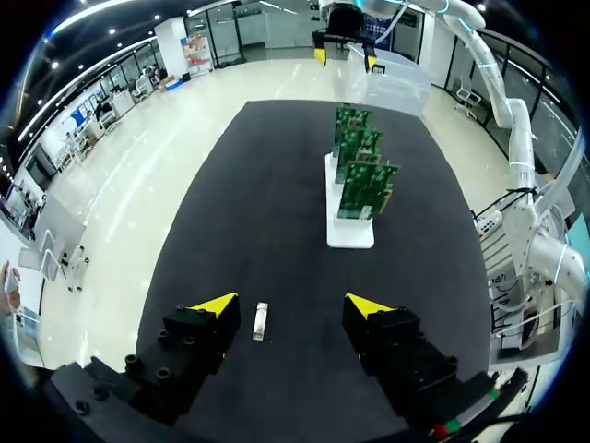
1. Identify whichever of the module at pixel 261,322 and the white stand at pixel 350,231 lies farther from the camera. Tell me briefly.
I'd go with the white stand.
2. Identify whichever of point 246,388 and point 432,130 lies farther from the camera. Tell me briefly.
I'd go with point 432,130.
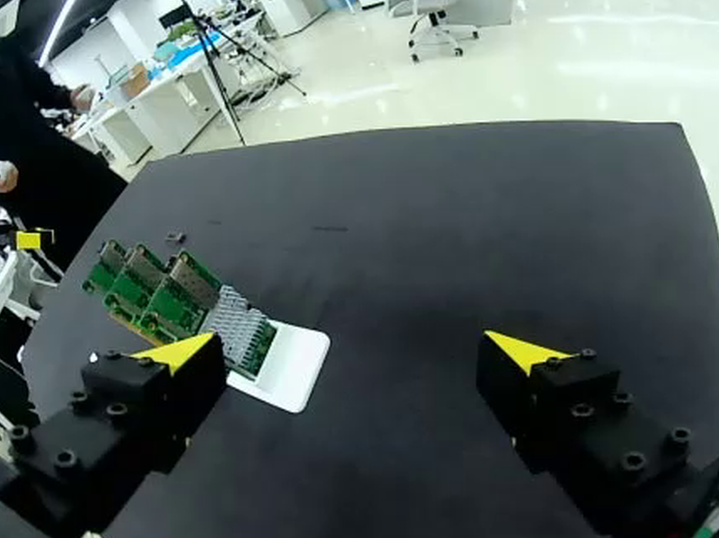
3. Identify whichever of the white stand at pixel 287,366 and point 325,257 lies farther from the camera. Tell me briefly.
I'd go with point 325,257.
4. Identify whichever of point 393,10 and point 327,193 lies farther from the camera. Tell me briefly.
I'd go with point 393,10.
